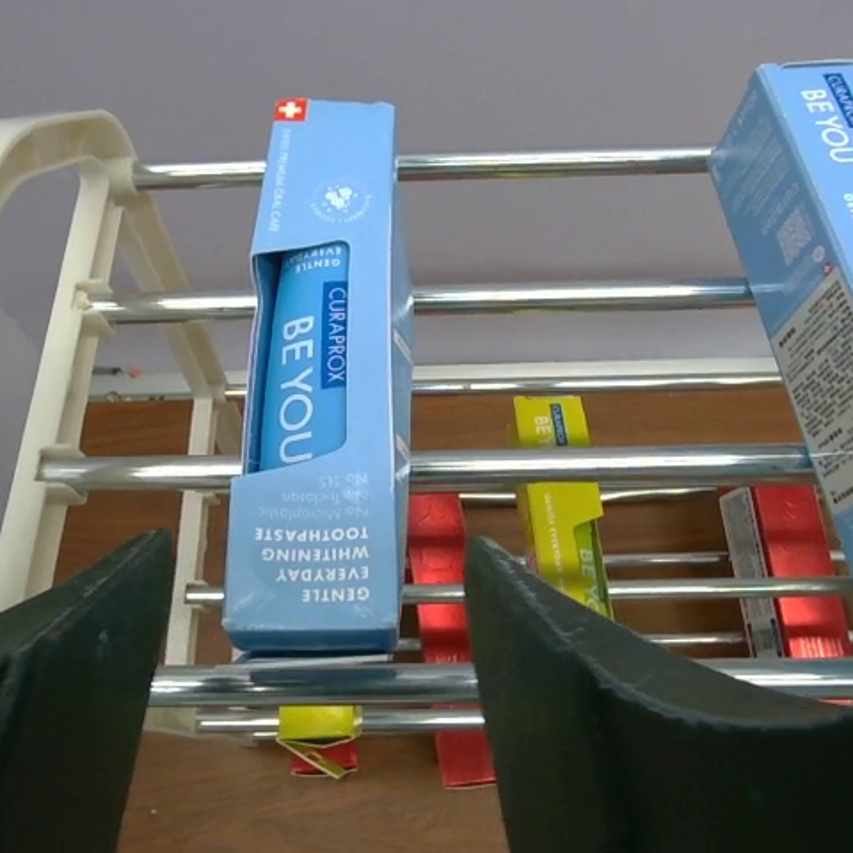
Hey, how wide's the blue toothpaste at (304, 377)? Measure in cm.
2.0 cm.
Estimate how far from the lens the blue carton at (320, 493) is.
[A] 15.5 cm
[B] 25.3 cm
A
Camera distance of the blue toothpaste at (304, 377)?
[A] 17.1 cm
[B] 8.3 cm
A
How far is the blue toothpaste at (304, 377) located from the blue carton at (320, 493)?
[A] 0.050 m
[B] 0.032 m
B
